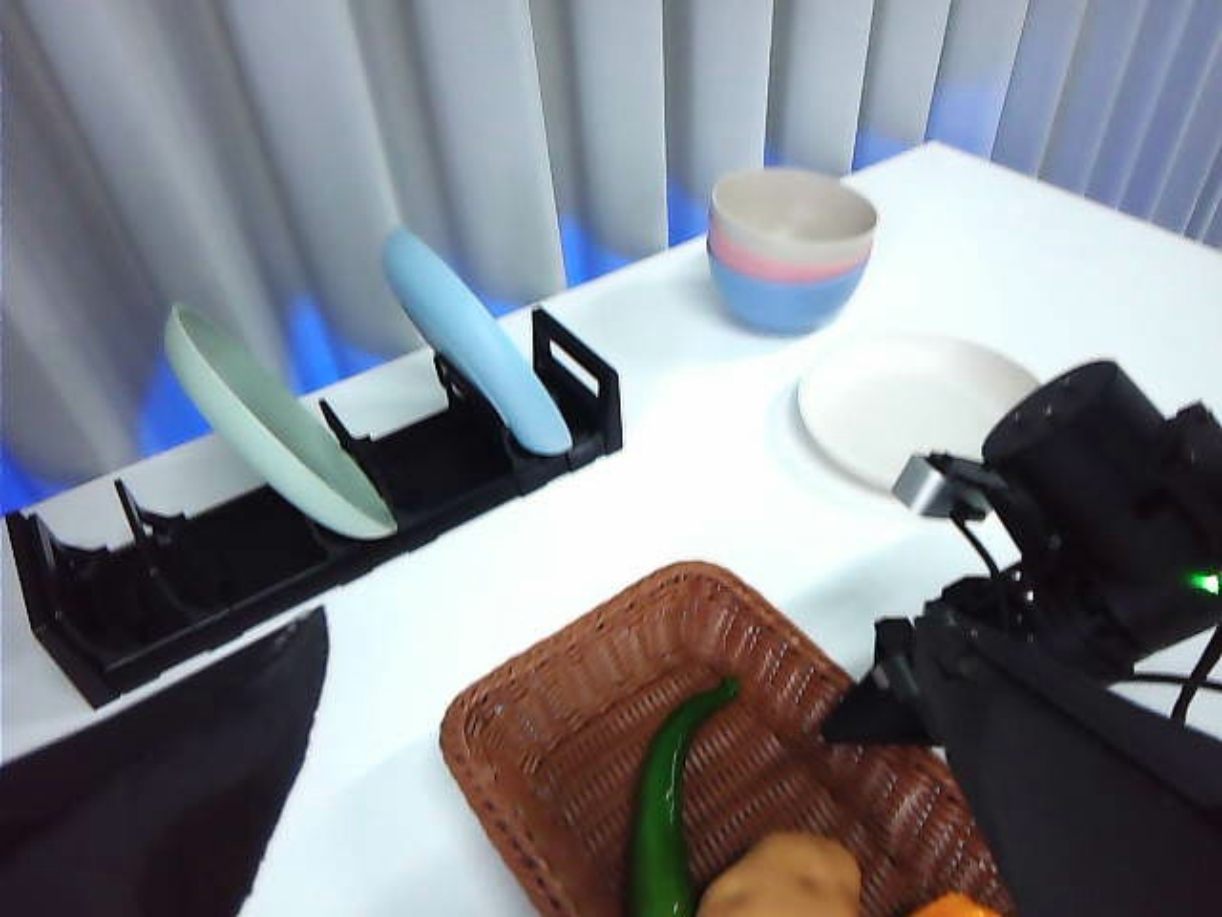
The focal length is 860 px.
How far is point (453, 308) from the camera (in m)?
0.551
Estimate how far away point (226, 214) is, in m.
0.679
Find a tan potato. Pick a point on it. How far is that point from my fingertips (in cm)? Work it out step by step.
Where the fingertips would meet: pixel (625, 635), depth ≈ 13.3 cm
Tan potato: pixel (795, 874), depth ≈ 38.5 cm
Ahead = object depth - fingertip depth = 38.5 - 13.3 = 25.2 cm
Right of the fingertips ≈ 7.5 cm
Down from the fingertips ≈ 15.6 cm
Straight-line distance = √(ahead² + right² + down²) = √(25.2² + 7.5² + 15.6²) = 30.6 cm
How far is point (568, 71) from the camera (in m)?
0.819
